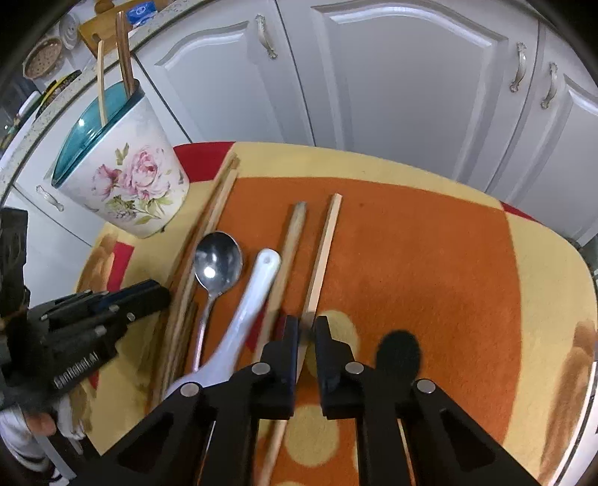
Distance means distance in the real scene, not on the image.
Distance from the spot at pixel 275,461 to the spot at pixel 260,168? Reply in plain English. The real-world distance between the spot at pixel 260,168 and the spot at pixel 275,461 is approximately 0.226 m.
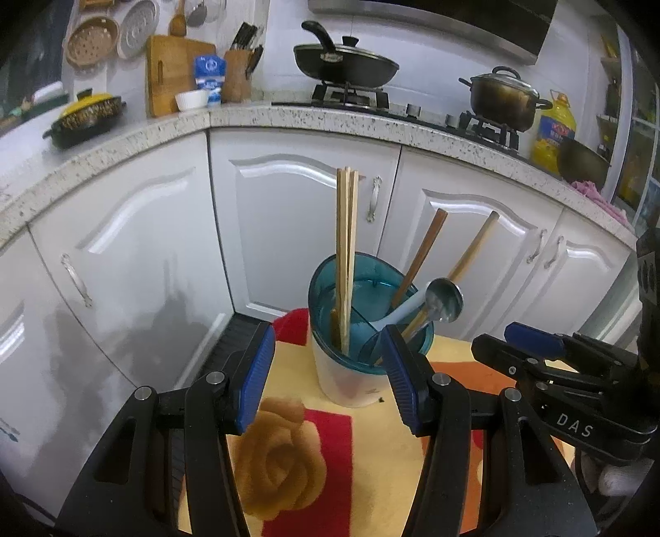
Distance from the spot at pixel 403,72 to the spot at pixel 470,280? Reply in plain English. The real-world distance between the spot at pixel 470,280 and the spot at pixel 403,72 is approximately 0.814 m.
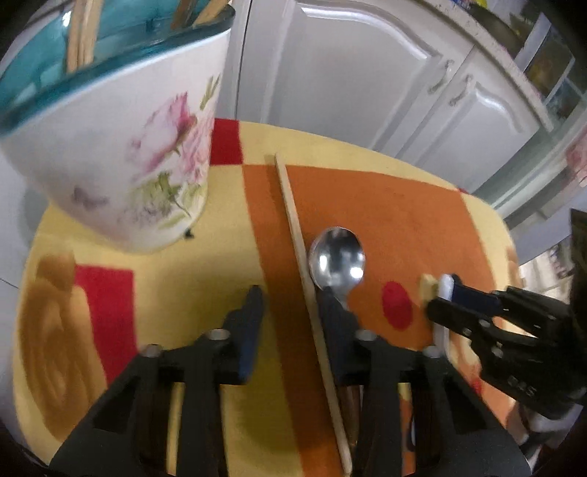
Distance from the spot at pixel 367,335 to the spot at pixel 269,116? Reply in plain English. The real-world distance between the spot at pixel 269,116 and the spot at pixel 367,335 is approximately 0.508 m.
